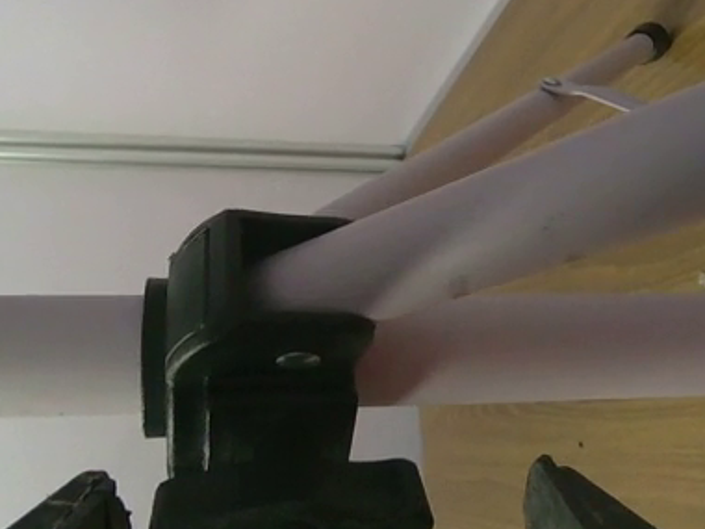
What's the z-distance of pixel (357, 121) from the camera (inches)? 31.5 in
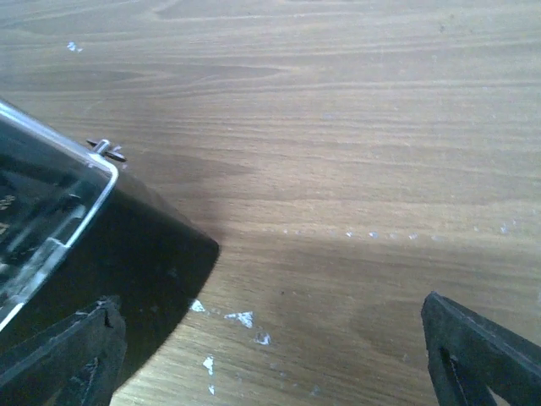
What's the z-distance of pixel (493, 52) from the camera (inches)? 6.6 in
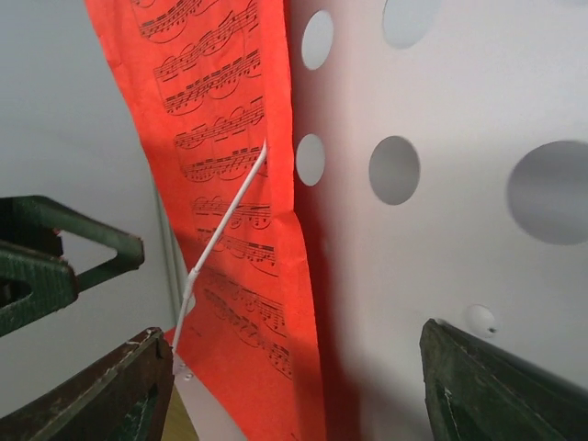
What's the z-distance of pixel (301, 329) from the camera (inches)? 4.8 in
